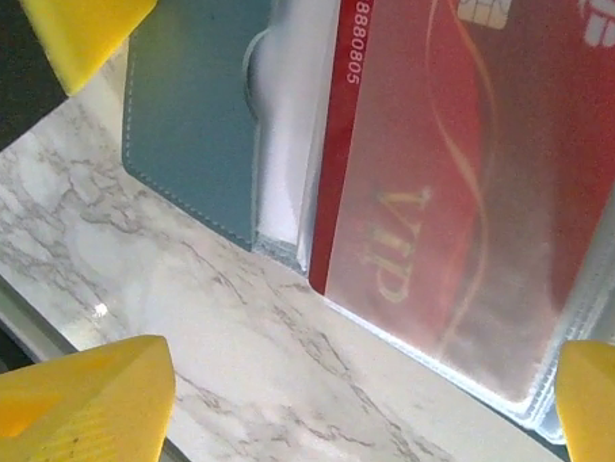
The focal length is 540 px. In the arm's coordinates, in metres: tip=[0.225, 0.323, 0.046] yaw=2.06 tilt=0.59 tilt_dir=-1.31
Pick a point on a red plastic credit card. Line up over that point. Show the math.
Red plastic credit card: at (497, 141)
Going straight down, the gripper lands at: (415, 314)
Offset right in the picture ≈ 0.015 m
Offset up in the picture ≈ 0.039 m
Picture right, in the arm's axes = (cos(yaw), sin(yaw)) = (cos(2.06), sin(2.06)) = (-0.470, 0.883)
Picture up, in the arm's axes = (-sin(yaw), cos(yaw)) = (-0.883, -0.470)
Move = offset right × picture right + offset up × picture up = 0.015 × (-0.470, 0.883) + 0.039 × (-0.883, -0.470) = (-0.041, -0.005) m
Goal = tip + move = (0.225, 0.323) + (-0.041, -0.005) = (0.184, 0.318) m
Distance to move = √((-0.041)² + (-0.005)²) = 0.041 m
Lined up before moving (within 0.02 m)? 0.041 ≥ 0.02, so no
